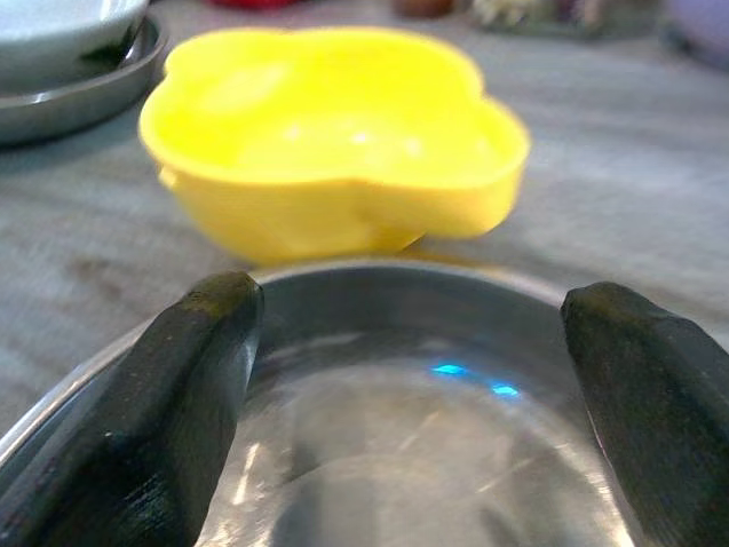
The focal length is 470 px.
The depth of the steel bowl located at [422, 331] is 12.9 cm.
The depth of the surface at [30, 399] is 13.0 cm.
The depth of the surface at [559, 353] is 11.4 cm.
